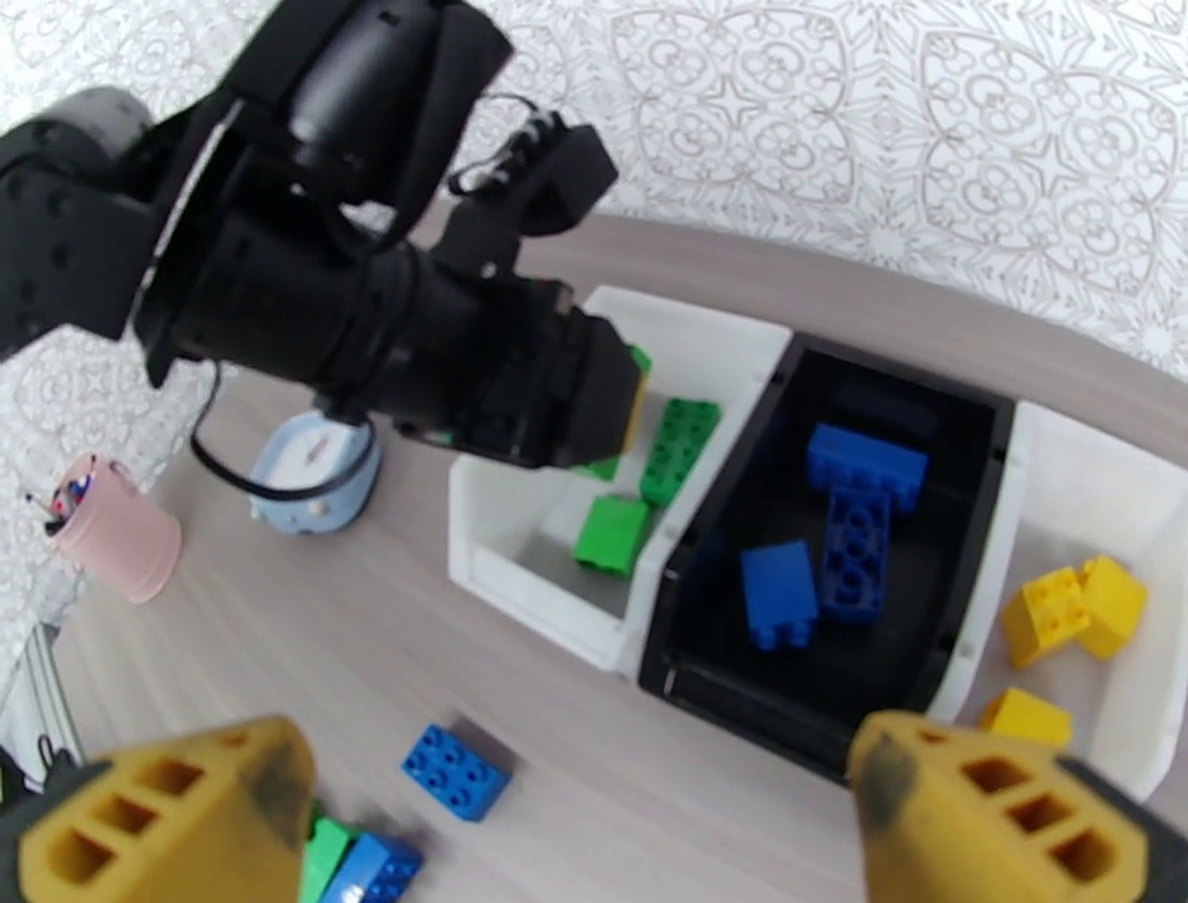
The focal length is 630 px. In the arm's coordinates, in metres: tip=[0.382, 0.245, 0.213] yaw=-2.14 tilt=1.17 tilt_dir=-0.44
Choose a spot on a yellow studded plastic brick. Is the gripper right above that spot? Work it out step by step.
Yellow studded plastic brick: pixel (1046, 615)
Spot straight below the gripper: (726, 825)
Offset right in the picture ≈ 0.159 m
Offset up in the picture ≈ 0.056 m
Picture right, in the arm's axes = (cos(yaw), sin(yaw)) = (cos(-2.14), sin(-2.14)) = (-0.539, -0.842)
Picture up, in the arm's axes = (-sin(yaw), cos(yaw)) = (0.842, -0.539)
Move = offset right × picture right + offset up × picture up = 0.159 × (-0.539, -0.842) + 0.056 × (0.842, -0.539) = (-0.039, -0.164) m
New position = tip + move = (0.382, 0.245) + (-0.039, -0.164) = (0.343, 0.081) m
Distance to move = √((-0.039)² + (-0.164)²) = 0.169 m
Lined up (within 0.02 m)? 0.169 ≥ 0.02, so no
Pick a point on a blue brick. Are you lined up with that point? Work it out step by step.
Blue brick: pixel (464, 781)
Spot straight below the gripper: (726, 825)
Offset right in the picture ≈ -0.123 m
Offset up in the picture ≈ 0.026 m
Picture right, in the arm's axes = (cos(yaw), sin(yaw)) = (cos(-2.14), sin(-2.14)) = (-0.539, -0.842)
Picture up, in the arm's axes = (-sin(yaw), cos(yaw)) = (0.842, -0.539)
Move = offset right × picture right + offset up × picture up = -0.123 × (-0.539, -0.842) + 0.026 × (0.842, -0.539) = (0.088, 0.090) m
New position = tip + move = (0.382, 0.245) + (0.088, 0.090) = (0.470, 0.335) m
Distance to move = √(0.088² + 0.090²) = 0.126 m
Lined up (within 0.02 m)? 0.126 ≥ 0.02, so no
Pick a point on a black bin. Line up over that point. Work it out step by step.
Black bin: pixel (769, 513)
Spot straight below the gripper: (726, 825)
Offset right in the picture ≈ 0.040 m
Offset up in the picture ≈ 0.151 m
Picture right, in the arm's axes = (cos(yaw), sin(yaw)) = (cos(-2.14), sin(-2.14)) = (-0.539, -0.842)
Picture up, in the arm's axes = (-sin(yaw), cos(yaw)) = (0.842, -0.539)
Move = offset right × picture right + offset up × picture up = 0.040 × (-0.539, -0.842) + 0.151 × (0.842, -0.539) = (0.106, -0.115) m
New position = tip + move = (0.382, 0.245) + (0.106, -0.115) = (0.488, 0.130) m
Distance to move = √(0.106² + (-0.115)²) = 0.156 m
Lined up before moving (within 0.02 m)? 0.156 ≥ 0.02, so no
